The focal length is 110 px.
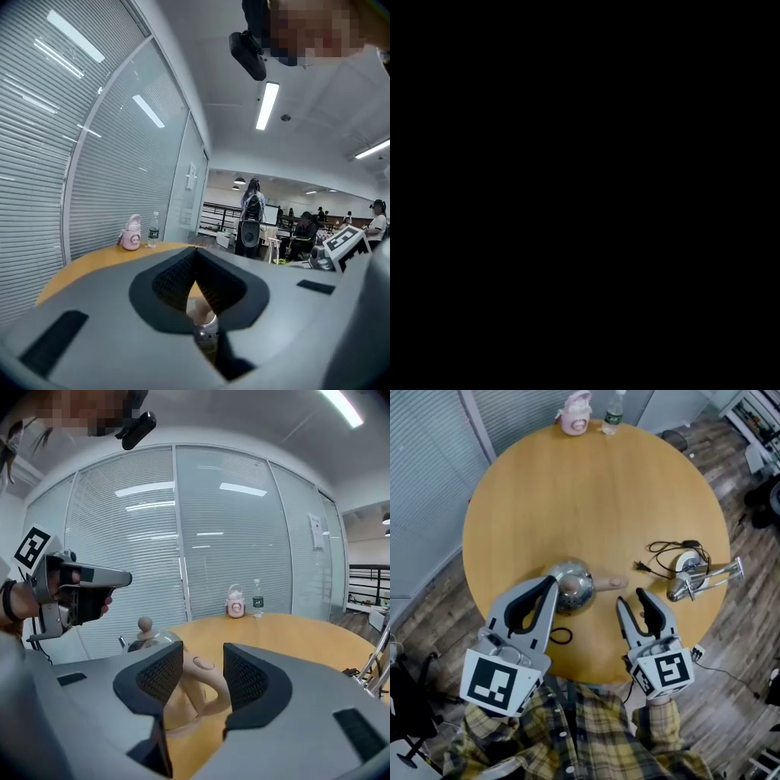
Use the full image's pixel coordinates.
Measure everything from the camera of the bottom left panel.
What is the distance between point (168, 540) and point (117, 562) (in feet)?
1.370

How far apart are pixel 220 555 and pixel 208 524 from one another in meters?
0.257

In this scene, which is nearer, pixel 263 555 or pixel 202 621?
pixel 202 621

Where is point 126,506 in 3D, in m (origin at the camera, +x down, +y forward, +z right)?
(-0.619, 0.734, -0.544)

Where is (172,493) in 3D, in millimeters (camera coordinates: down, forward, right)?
(-730, 769, -186)

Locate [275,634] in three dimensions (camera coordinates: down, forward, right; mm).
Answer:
(216, 414, 347)

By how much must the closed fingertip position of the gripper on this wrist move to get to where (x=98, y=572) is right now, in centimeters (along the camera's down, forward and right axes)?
(-6.9, 3.0, -13.5)

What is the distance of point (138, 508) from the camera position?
751 millimetres

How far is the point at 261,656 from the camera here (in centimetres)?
6.8

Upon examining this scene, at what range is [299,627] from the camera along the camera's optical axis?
16.02 inches

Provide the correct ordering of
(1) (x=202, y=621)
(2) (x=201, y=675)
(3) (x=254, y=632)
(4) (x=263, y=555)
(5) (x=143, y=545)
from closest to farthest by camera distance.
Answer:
(2) (x=201, y=675) < (3) (x=254, y=632) < (1) (x=202, y=621) < (5) (x=143, y=545) < (4) (x=263, y=555)

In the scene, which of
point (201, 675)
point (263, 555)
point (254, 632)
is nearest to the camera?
point (201, 675)

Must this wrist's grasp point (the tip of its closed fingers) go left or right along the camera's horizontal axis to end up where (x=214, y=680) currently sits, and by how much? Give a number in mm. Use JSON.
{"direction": "right", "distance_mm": 27}

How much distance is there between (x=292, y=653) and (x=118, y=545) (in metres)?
1.138

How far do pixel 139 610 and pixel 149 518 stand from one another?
0.693 meters

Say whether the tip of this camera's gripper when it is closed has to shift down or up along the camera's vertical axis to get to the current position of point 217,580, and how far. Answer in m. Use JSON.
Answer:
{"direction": "up", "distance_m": 0.091}

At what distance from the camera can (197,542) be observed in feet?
2.721

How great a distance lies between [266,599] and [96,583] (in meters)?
1.151

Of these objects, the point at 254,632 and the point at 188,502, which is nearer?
the point at 254,632

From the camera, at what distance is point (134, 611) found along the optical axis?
81.5cm

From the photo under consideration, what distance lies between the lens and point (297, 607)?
1015mm

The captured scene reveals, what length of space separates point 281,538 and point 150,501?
3.994ft

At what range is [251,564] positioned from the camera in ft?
2.941

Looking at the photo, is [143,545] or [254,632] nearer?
[254,632]

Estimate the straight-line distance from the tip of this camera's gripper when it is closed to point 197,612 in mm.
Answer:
788

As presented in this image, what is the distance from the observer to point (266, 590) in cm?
93.8

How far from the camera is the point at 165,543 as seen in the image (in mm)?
804
